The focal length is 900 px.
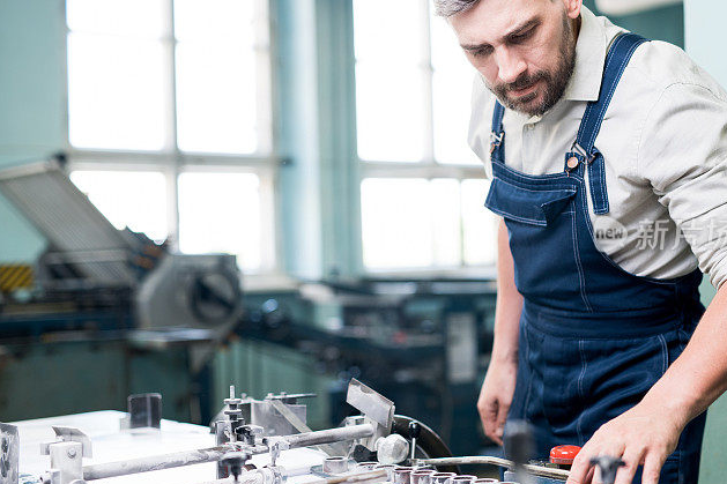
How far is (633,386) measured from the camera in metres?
1.29

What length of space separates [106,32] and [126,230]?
2019 millimetres

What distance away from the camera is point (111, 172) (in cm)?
569

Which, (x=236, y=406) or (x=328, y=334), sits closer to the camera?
(x=236, y=406)

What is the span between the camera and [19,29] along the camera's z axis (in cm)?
528

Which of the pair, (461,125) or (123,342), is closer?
(123,342)

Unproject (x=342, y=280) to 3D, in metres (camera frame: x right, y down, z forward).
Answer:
(-0.13, 0.24, 5.71)

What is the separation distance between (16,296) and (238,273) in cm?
147

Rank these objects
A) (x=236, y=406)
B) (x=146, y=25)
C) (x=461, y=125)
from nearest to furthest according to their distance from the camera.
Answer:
(x=236, y=406), (x=146, y=25), (x=461, y=125)

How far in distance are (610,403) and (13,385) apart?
2973 mm

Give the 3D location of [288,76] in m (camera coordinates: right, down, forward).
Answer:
(-0.54, -1.19, 6.47)

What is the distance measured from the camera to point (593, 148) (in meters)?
1.29

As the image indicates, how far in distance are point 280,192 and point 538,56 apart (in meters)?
5.27

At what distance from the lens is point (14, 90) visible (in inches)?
207

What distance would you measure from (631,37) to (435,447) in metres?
0.67

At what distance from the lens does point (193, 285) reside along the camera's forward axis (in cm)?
413

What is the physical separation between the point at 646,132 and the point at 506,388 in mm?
600

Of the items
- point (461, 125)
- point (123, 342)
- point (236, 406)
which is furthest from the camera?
point (461, 125)

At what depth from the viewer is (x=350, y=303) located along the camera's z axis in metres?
4.85

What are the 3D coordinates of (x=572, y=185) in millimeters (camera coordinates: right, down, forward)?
(307, -83, 1311)

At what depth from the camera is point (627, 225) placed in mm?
1288

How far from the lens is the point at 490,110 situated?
61.8 inches

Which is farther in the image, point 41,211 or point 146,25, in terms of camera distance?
point 146,25
